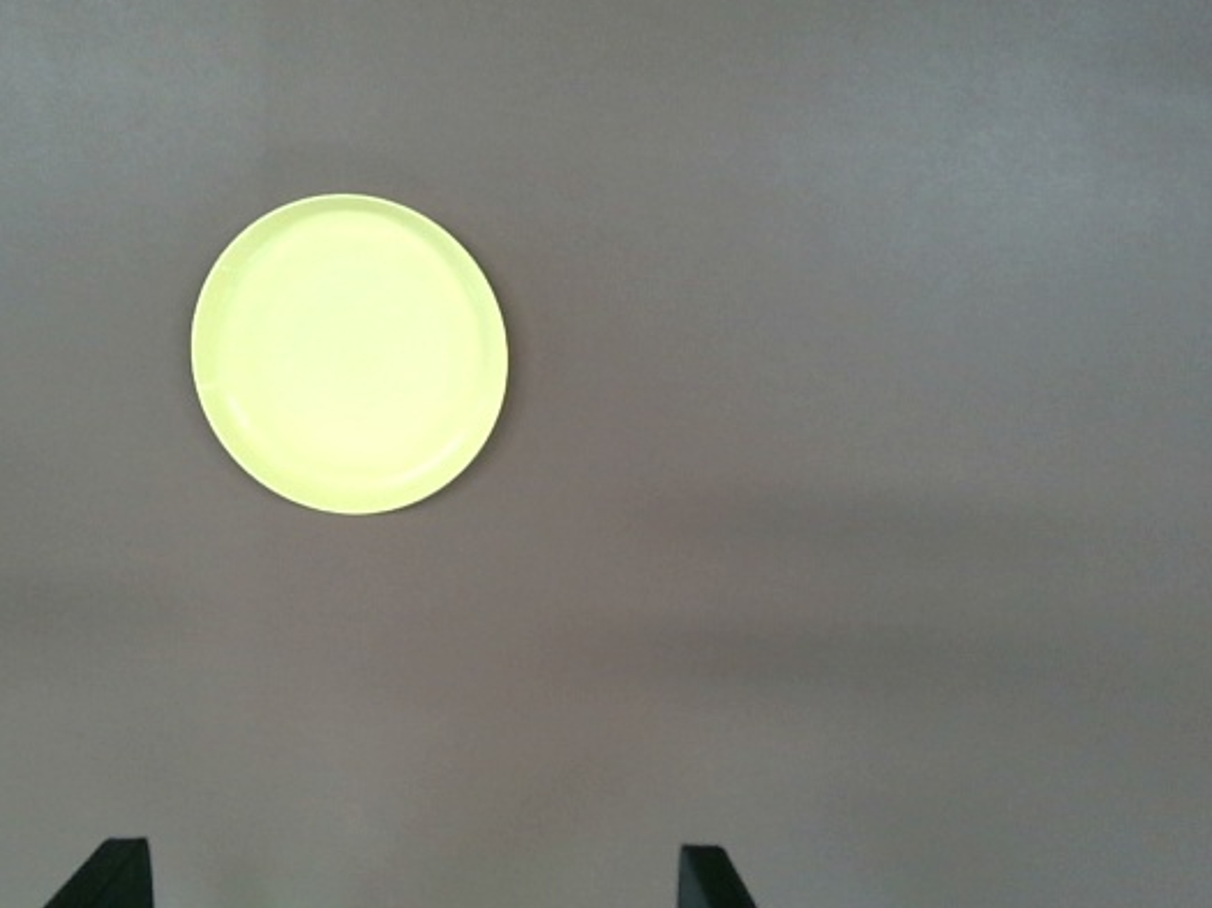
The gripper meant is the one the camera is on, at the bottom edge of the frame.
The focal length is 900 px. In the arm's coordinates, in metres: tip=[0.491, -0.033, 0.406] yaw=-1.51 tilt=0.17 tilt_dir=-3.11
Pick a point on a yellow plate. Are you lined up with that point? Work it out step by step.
Yellow plate: at (347, 356)
Going straight down, the gripper lands at: (462, 455)
Error right in the image ~ -0.068 m
Error up in the image ~ 0.059 m
Image right, in the arm's axes = (cos(yaw), sin(yaw)) = (cos(-1.51), sin(-1.51)) = (0.061, -0.998)
Image up, in the arm's axes = (-sin(yaw), cos(yaw)) = (0.998, 0.061)
Move = error right * image right + error up * image up = -0.068 * (0.061, -0.998) + 0.059 * (0.998, 0.061) = (0.055, 0.071) m
New position = tip + move = (0.491, -0.033) + (0.055, 0.071) = (0.546, 0.038) m
Distance to move = sqrt(0.055**2 + 0.071**2) = 0.090 m
Lined up (within 0.02 m)? 0.090 >= 0.02, so no
